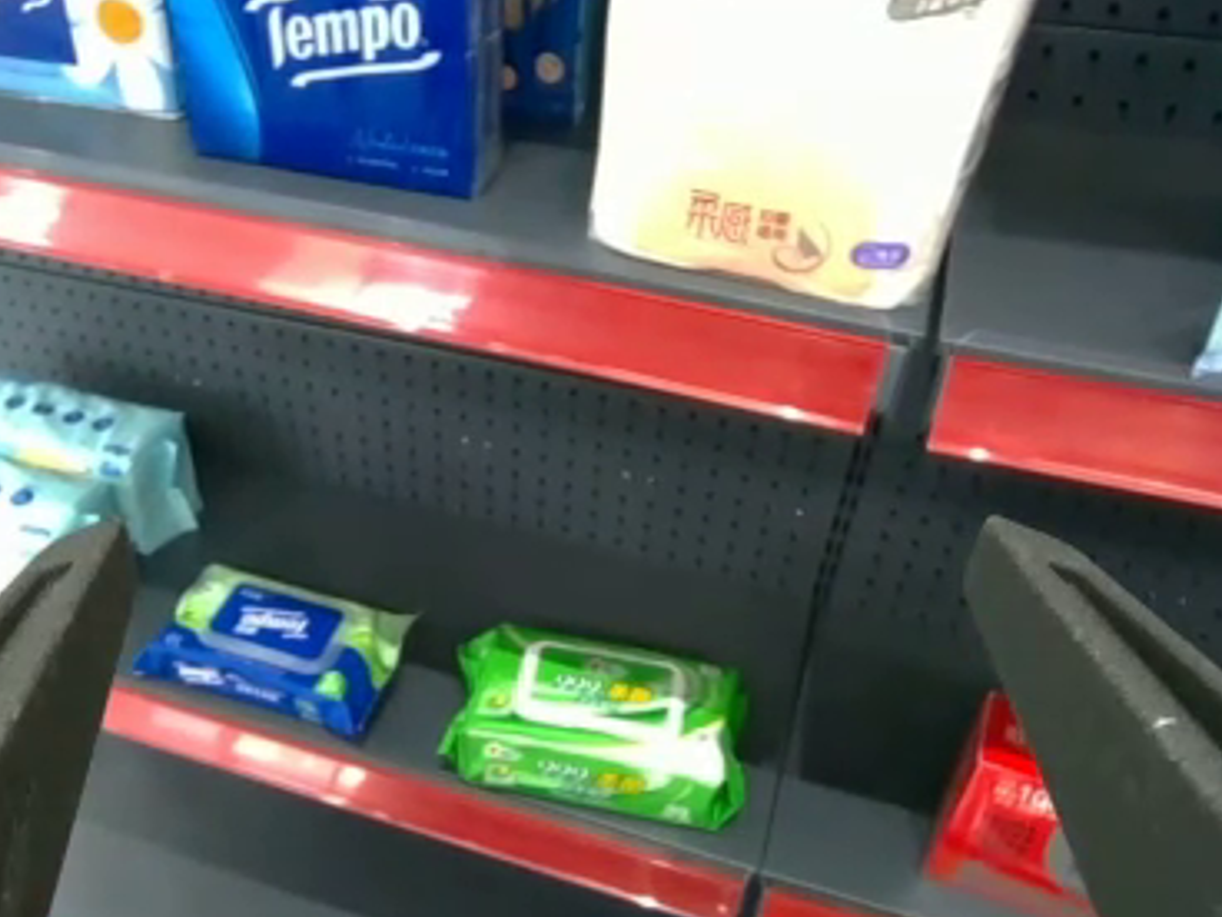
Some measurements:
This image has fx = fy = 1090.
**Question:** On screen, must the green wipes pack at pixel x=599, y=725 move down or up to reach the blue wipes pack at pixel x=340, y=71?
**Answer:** up

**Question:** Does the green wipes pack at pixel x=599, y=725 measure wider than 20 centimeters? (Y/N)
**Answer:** N

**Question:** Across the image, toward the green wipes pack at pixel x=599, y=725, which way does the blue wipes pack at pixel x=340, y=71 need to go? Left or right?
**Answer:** right

